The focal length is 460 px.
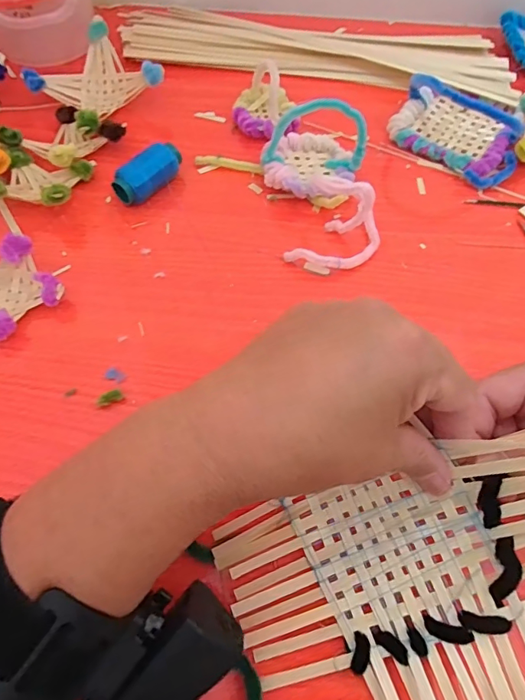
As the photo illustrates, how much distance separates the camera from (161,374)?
28.1 centimetres

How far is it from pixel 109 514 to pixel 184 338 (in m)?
0.155

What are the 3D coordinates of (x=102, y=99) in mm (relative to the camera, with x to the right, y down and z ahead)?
(-137, -216, 398)

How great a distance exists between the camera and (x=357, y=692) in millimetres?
210

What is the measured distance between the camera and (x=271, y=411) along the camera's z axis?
0.157 meters

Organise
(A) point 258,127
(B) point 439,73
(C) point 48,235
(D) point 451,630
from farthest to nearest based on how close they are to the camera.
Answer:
(B) point 439,73 > (A) point 258,127 > (C) point 48,235 > (D) point 451,630

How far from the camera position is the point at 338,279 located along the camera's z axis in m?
0.316

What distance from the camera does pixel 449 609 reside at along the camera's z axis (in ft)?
0.687

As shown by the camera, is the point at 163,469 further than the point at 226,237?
No

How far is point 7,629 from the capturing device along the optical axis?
14.4 centimetres

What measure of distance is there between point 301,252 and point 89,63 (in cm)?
26.1

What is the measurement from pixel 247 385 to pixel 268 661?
0.465 ft

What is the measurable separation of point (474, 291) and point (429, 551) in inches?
7.07

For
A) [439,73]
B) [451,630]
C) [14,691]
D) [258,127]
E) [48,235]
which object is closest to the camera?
[14,691]

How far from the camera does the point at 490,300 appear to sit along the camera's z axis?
0.314 meters

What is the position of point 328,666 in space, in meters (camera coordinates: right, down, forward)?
(0.030, 0.144, 0.210)

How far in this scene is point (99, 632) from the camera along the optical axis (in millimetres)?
152

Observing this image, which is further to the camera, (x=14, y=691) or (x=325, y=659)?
(x=325, y=659)

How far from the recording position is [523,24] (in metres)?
0.455

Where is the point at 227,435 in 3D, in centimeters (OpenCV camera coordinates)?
(-1.2, 2.9, 15.8)

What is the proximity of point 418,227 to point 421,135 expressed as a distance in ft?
0.320

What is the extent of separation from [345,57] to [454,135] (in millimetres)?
128

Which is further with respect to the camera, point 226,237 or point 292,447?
point 226,237
